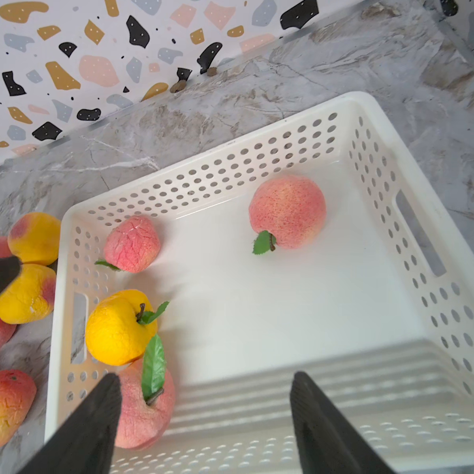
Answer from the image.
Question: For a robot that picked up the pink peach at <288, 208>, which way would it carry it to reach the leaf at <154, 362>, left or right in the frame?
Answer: Left

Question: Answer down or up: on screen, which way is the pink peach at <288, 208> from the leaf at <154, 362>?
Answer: Up

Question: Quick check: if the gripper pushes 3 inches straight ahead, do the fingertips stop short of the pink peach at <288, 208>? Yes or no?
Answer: Yes

